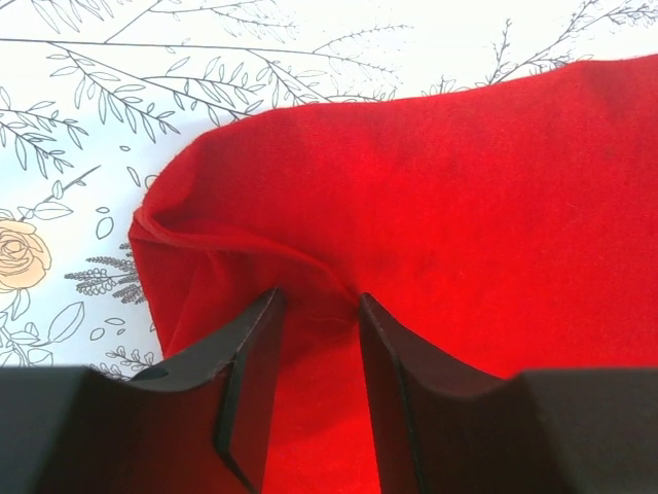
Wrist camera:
Question: Sorting the image centre and the orange rose at (x=24, y=251) by x descending, which comes first, the centre or the object?
Answer: the centre

Question: Which side, right or left, should the arm veer to avoid clipping the orange rose at (x=24, y=251)?
Answer: right

